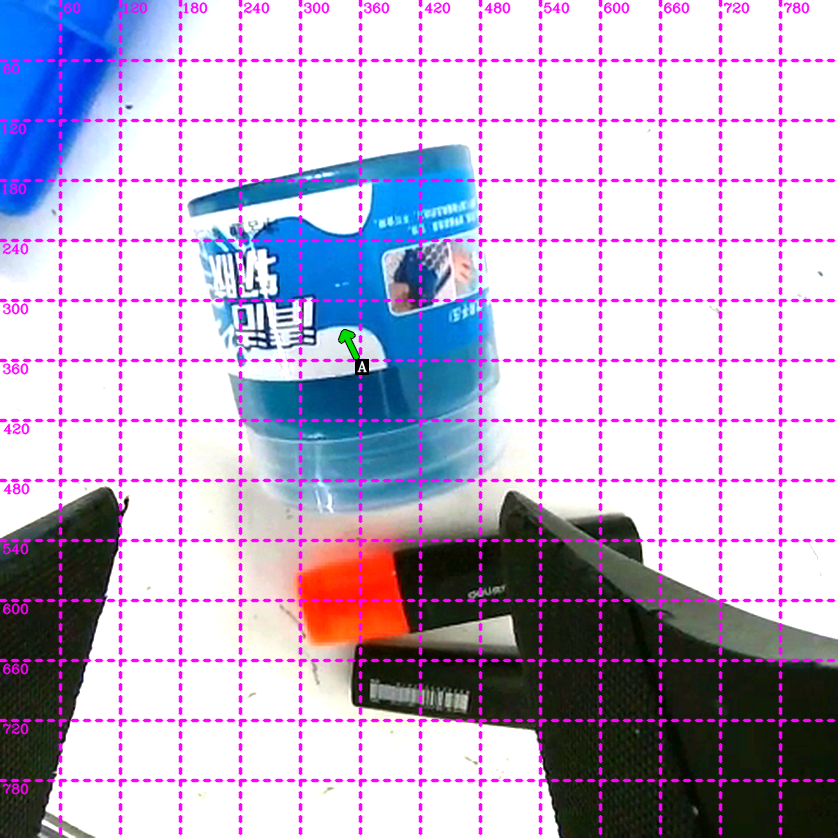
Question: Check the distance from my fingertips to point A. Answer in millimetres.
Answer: About 40 millimetres.

